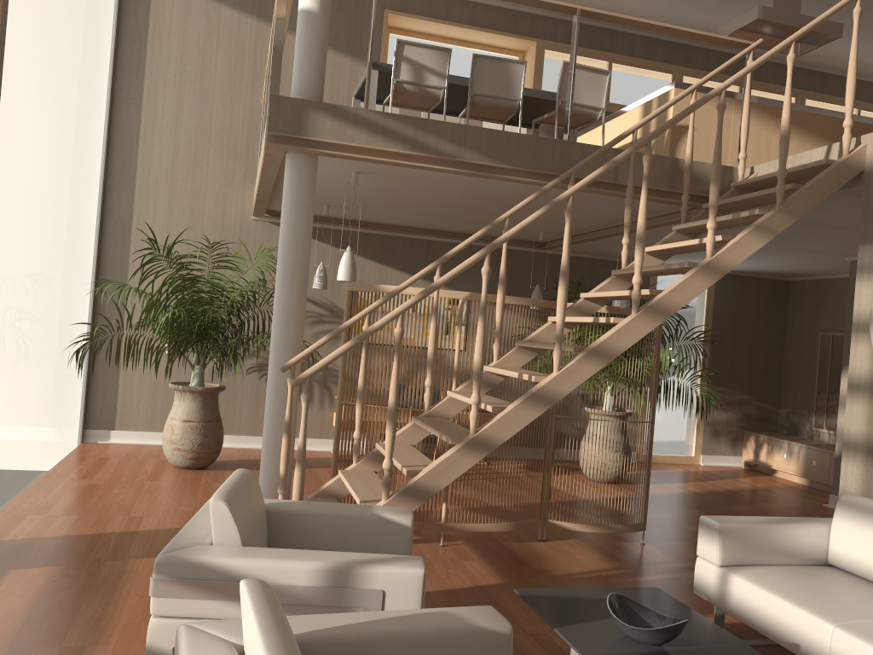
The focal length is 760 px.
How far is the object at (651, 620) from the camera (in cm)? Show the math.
Edges: (606, 599), (683, 629)
Physical span: about 30.4 cm
Span in pixels = sqrt((683 - 606)^2 + (629 - 599)^2) = 83 px
Depth = focal length * physical span / span in pixels = 760 * 30.4 / 83 = 278.4 cm
